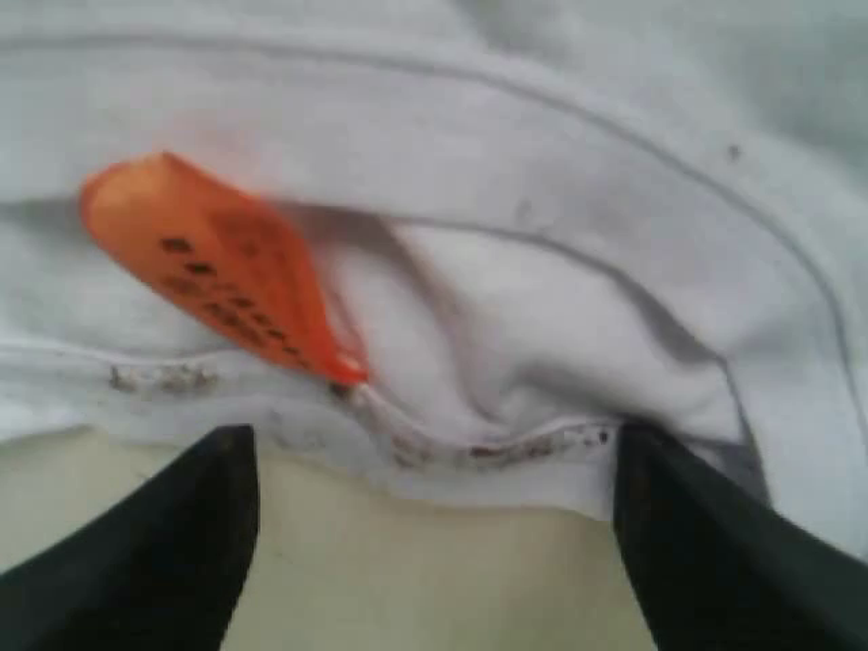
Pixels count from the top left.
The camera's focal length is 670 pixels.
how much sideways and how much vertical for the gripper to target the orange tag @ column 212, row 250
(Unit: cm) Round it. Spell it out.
Two centimetres left, five centimetres up.
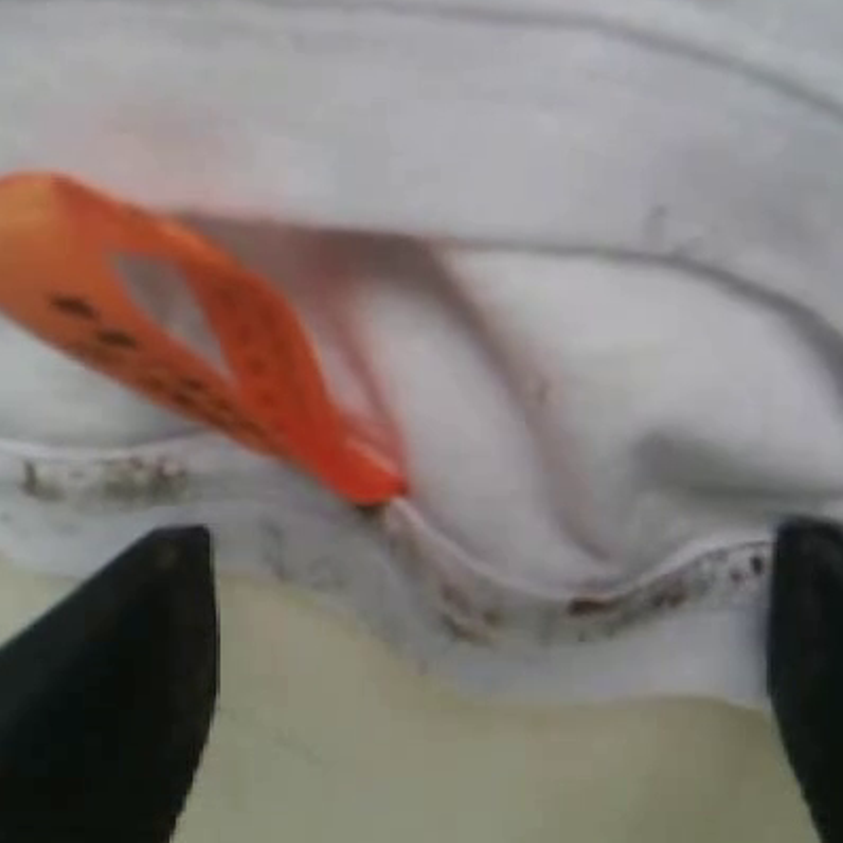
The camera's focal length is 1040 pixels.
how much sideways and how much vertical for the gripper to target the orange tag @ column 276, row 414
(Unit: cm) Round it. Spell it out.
Two centimetres left, four centimetres up.
